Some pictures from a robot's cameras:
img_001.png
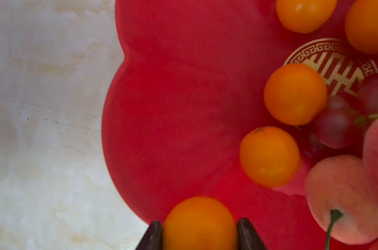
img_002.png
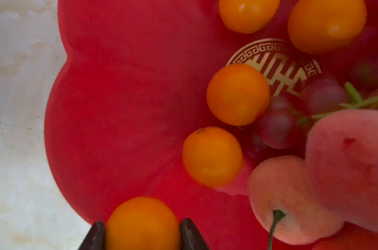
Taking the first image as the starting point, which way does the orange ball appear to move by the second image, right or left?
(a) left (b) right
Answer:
a
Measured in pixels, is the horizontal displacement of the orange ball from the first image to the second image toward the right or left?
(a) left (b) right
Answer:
a
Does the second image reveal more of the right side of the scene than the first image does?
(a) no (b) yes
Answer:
b
